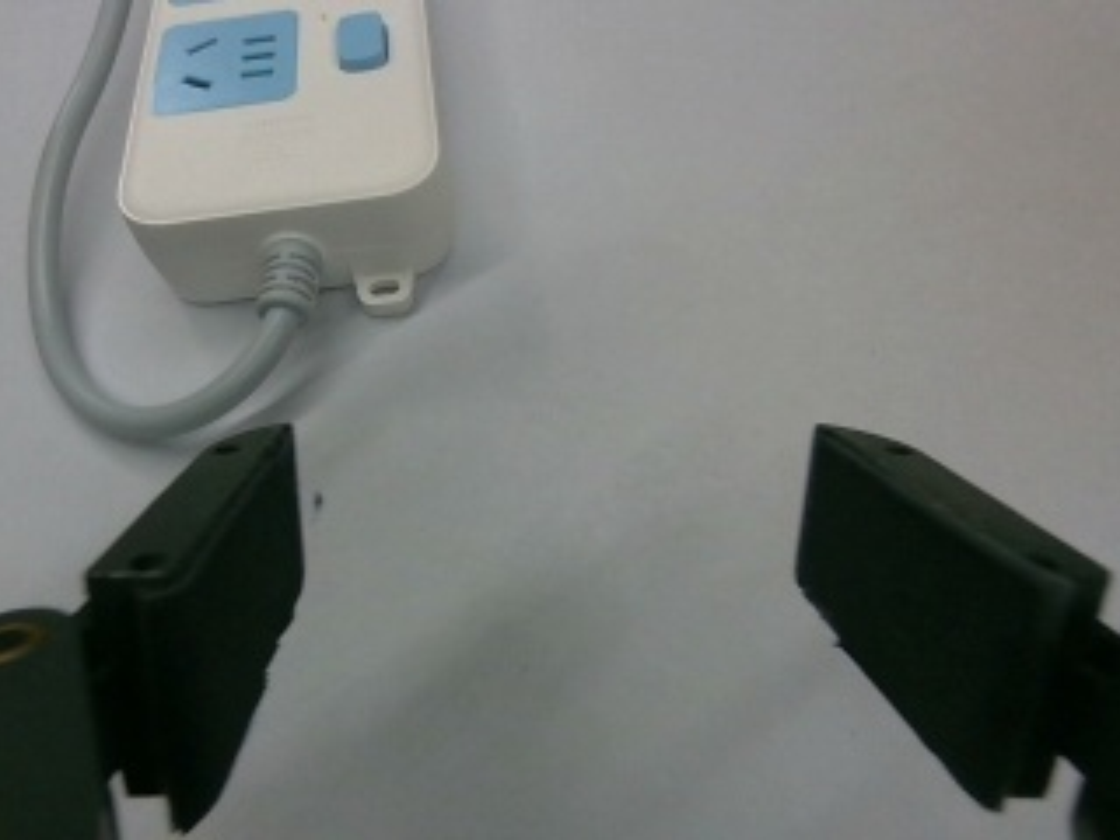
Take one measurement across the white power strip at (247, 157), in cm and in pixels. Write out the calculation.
Real size ≈ 6.9 cm
Edges: (127, 157), (439, 157)
Apparent size = 439 - 127 = 312 px
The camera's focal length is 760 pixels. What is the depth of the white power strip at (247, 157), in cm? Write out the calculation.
Distance from the camera = focal length × real size / apparent size = 760 × 6.9 / 312 = 16.8 cm
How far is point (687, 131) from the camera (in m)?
0.205
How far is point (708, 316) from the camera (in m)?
0.174
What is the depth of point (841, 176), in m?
0.195
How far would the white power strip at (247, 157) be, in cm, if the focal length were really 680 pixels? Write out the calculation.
Distance from the camera = focal length × real size / apparent size = 680 × 6.9 / 312 = 15.0 cm
